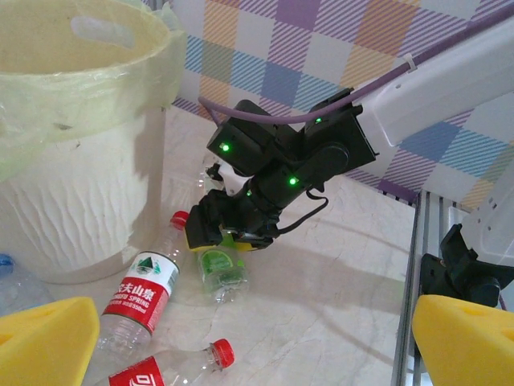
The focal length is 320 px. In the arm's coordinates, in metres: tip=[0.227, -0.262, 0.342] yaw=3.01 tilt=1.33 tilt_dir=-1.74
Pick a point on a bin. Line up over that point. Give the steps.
Bin: pixel (97, 161)
Spot straight below the gripper: below the image
Error right in the image: about -0.136 m
Error up in the image: about 0.206 m
Image right, in the arm's axes = (cos(yaw), sin(yaw)) = (cos(3.01), sin(3.01)) = (-0.991, 0.131)
Image up, in the arm's axes = (-sin(yaw), cos(yaw)) = (-0.131, -0.991)
Move = error right * image right + error up * image up = -0.136 * (-0.991, 0.131) + 0.206 * (-0.131, -0.991) = (0.108, -0.222) m
Target = tip + move = (0.227, -0.262) + (0.108, -0.222) = (0.335, -0.484) m
Distance to move = sqrt(0.108^2 + (-0.222)^2) = 0.247 m
Lined up before the move (within 0.02 m)? 0.247 >= 0.02, so no
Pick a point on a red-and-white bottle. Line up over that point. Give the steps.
Red-and-white bottle: pixel (131, 317)
Spot straight below the gripper: below the image
Error right in the image: about -0.096 m
Error up in the image: about 0.131 m
Image right, in the arm's axes = (cos(yaw), sin(yaw)) = (cos(3.01), sin(3.01)) = (-0.991, 0.131)
Image up, in the arm's axes = (-sin(yaw), cos(yaw)) = (-0.131, -0.991)
Move = error right * image right + error up * image up = -0.096 * (-0.991, 0.131) + 0.131 * (-0.131, -0.991) = (0.078, -0.142) m
Target = tip + move = (0.227, -0.262) + (0.078, -0.142) = (0.305, -0.404) m
Distance to move = sqrt(0.078^2 + (-0.142)^2) = 0.162 m
Lined up before the move (within 0.02 m)? 0.162 >= 0.02, so no
